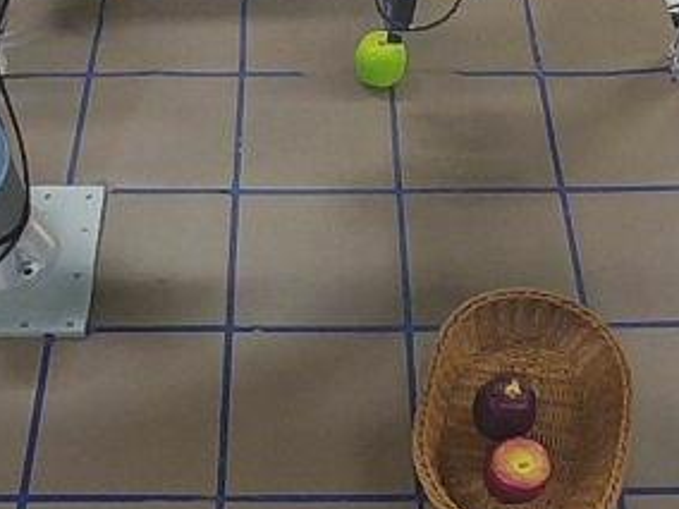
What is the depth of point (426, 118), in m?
1.37
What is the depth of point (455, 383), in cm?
111.3
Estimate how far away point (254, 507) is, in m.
1.06
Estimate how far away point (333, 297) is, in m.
1.21
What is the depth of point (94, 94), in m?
1.40
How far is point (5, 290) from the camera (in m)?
1.18
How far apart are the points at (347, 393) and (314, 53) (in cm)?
63.5
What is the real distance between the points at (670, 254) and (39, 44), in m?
1.05
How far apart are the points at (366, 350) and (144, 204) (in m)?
0.41
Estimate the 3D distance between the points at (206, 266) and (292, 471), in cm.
33.2
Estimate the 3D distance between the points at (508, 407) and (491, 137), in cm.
52.5
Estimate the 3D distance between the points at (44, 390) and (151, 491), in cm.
20.7
